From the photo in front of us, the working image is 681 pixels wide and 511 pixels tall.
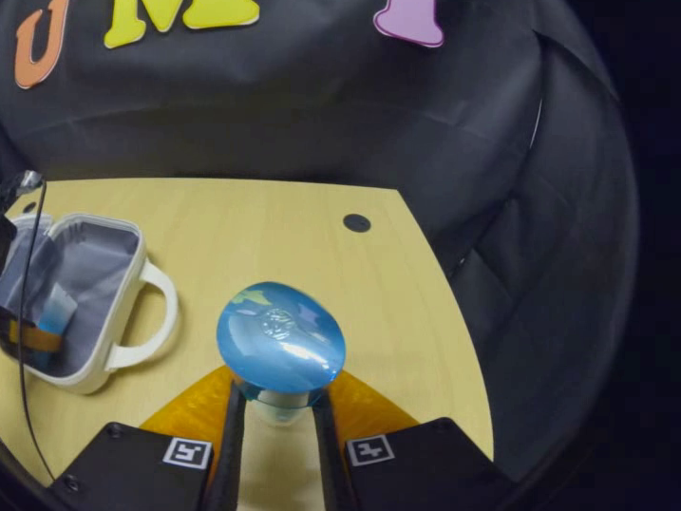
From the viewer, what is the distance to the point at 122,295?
299 millimetres

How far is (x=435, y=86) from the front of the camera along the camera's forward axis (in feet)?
1.89

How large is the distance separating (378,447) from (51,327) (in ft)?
1.35

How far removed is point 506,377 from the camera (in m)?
0.95

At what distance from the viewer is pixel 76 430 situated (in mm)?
202

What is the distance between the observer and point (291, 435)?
0.914 feet

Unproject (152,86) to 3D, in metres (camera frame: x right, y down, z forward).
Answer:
(-0.366, -0.406, 0.471)

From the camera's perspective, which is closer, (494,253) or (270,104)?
(270,104)

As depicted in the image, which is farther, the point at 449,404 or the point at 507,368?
the point at 507,368

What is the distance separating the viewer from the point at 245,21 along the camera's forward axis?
40.3 cm

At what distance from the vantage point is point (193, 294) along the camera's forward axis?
1.314ft

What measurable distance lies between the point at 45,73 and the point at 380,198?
86.3cm

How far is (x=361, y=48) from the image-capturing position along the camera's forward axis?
0.49 metres

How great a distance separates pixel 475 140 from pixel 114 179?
2.970ft

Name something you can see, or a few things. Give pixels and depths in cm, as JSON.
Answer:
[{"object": "blue bottle", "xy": [280, 348], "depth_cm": 8.3}, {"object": "table", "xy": [275, 241], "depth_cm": 52.3}]

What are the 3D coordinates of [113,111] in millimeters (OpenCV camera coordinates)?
(-480, -372, 484)

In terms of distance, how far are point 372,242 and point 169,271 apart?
35.7cm

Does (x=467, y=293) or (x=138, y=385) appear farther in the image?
(x=467, y=293)
